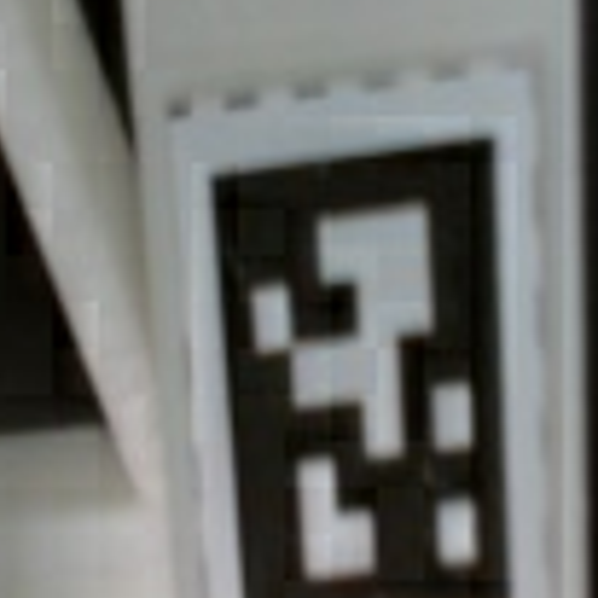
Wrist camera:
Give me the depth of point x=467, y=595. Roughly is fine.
7 cm.

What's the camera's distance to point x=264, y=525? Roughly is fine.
7 cm.

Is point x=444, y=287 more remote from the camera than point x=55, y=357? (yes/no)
No.

